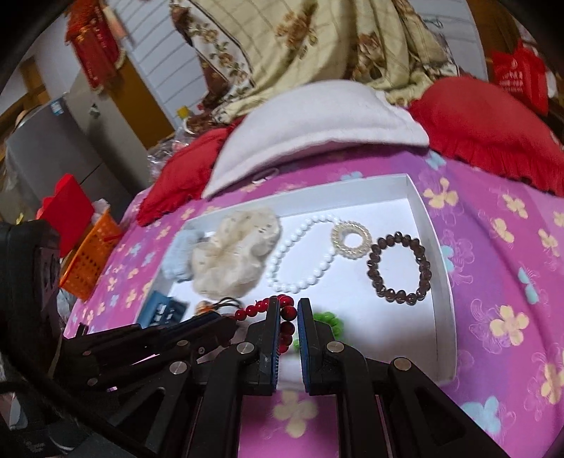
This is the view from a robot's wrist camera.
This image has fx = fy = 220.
**Question:** Where along the depth axis is pixel [254, 262], counting from the camera?
**Answer:** 22.9 centimeters

**Question:** Where along the depth axis is pixel [423, 198], counting from the camera?
**Answer:** 21.4 centimeters

**Question:** Where along the depth axis is pixel [405, 122], counting from the camera?
**Answer:** 25.2 centimeters

**Question:** Where along the depth axis is pixel [454, 295], counting from the camera?
**Answer:** 13.8 centimeters

**Question:** Where along the depth axis is pixel [288, 127], counting from the camera?
**Answer:** 31.8 centimeters

**Question:** Where along the depth axis is pixel [277, 198], counting from the camera?
**Answer:** 27.2 centimeters

**Question:** How far from the camera would you say pixel [202, 280] is?
**Answer:** 23.2 centimeters

**Question:** need distance pixel [277, 198] to pixel [288, 127]
**Answer:** 14.5 centimeters

